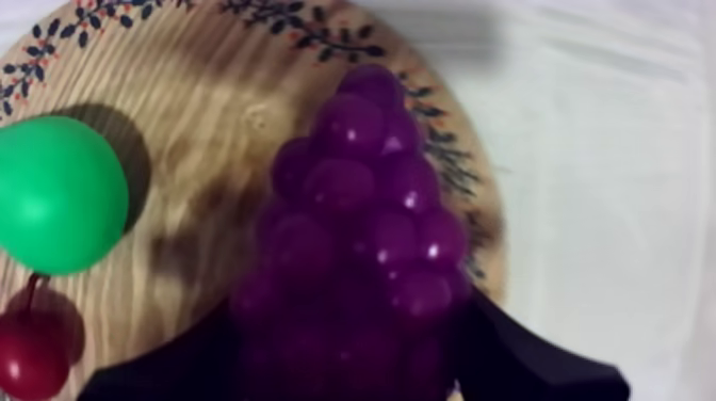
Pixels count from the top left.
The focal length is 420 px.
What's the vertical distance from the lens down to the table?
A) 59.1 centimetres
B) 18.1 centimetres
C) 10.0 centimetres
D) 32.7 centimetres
B
